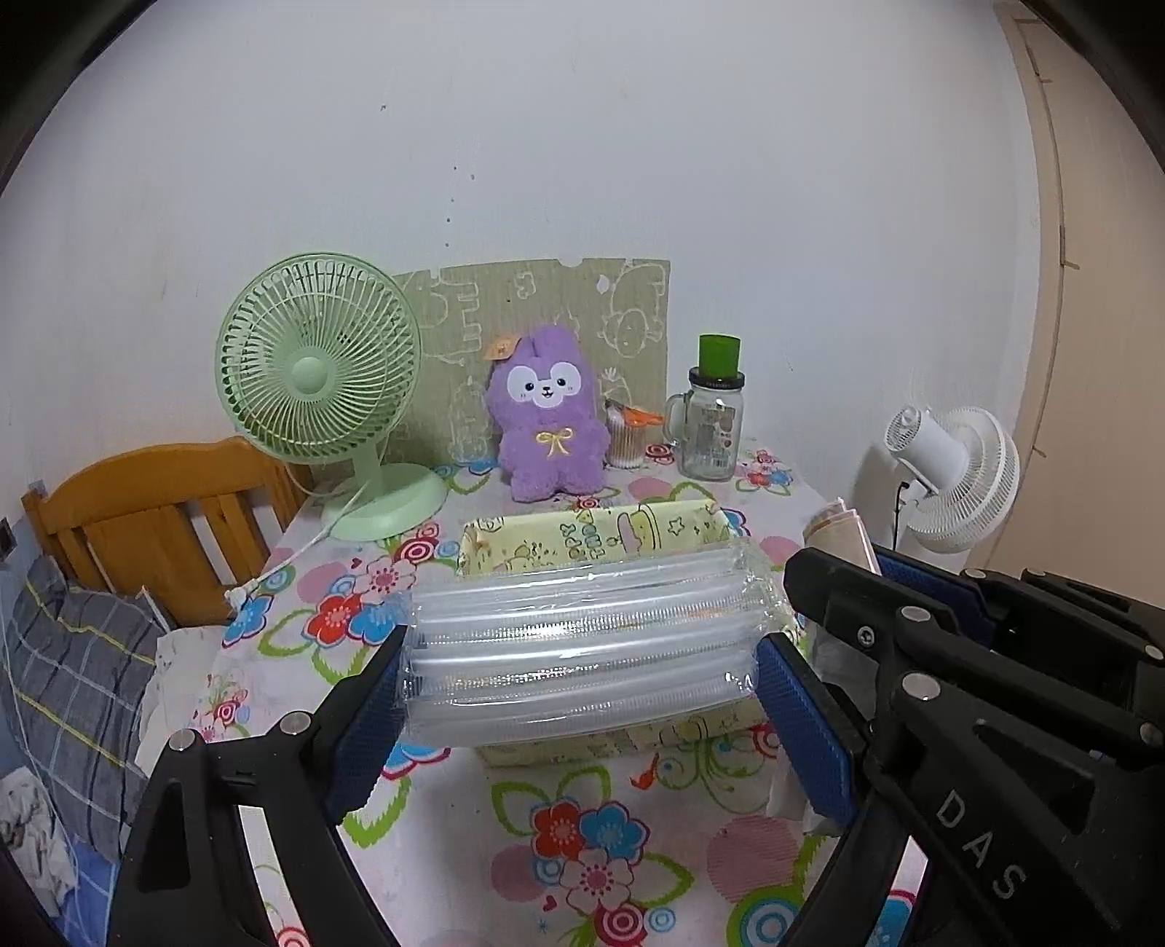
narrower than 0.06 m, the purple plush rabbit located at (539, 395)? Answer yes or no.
No

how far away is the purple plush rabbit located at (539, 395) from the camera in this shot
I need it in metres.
0.515 m.

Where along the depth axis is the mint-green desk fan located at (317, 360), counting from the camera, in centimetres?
The camera is 32.6 cm from the mint-green desk fan located at (317, 360).

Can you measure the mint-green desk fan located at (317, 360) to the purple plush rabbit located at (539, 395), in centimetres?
roughly 26.2 cm

